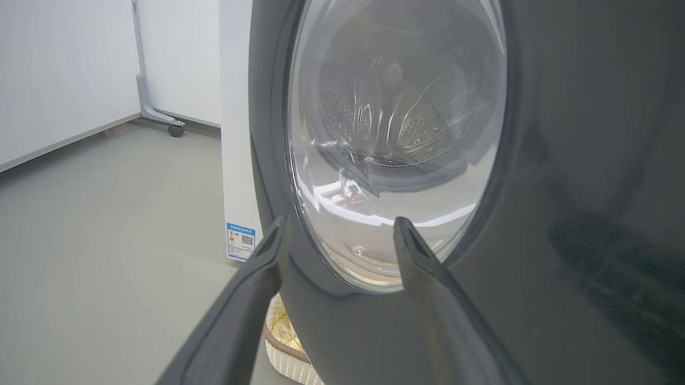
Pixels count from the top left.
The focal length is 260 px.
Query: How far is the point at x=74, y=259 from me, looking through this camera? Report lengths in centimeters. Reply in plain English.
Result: 55.3 cm.
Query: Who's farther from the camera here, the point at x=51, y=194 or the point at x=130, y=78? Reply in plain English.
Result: The farther one is the point at x=130, y=78.
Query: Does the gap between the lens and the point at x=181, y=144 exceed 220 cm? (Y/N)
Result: N.
